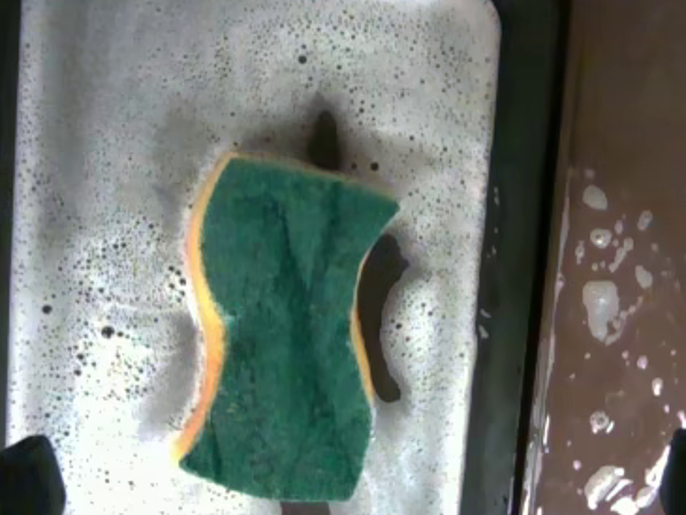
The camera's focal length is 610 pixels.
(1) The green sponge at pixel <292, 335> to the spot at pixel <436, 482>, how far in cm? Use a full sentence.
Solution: The green sponge at pixel <292, 335> and the spot at pixel <436, 482> sit about 9.7 centimetres from each other.
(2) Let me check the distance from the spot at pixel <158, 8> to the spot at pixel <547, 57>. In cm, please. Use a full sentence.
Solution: The distance from the spot at pixel <158, 8> to the spot at pixel <547, 57> is 14.9 centimetres.
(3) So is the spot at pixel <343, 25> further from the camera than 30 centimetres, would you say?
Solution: nope
